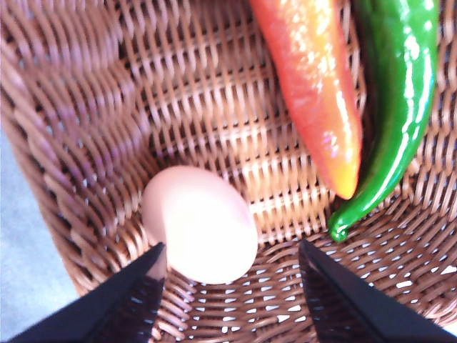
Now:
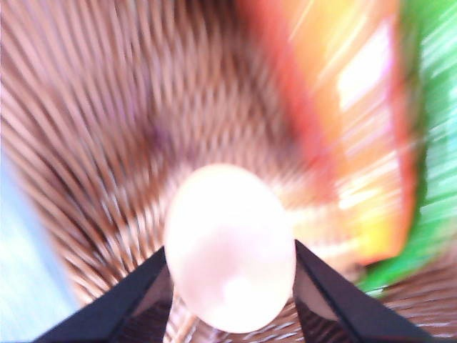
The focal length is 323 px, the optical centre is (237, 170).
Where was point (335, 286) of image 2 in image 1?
on the gripper
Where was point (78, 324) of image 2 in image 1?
on the gripper
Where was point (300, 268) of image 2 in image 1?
on the gripper
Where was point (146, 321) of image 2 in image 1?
on the gripper
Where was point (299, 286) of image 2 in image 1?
on the gripper
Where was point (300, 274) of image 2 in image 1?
on the gripper
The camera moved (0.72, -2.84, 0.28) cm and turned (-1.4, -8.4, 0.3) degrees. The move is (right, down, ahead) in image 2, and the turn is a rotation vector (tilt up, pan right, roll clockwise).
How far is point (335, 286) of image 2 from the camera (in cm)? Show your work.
In image 1: it moves with the camera, so can't triangulate
Depth by eye ≈ 8.9 cm
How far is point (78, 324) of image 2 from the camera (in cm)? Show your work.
In image 1: it moves with the camera, so can't triangulate
Depth by eye ≈ 7.2 cm
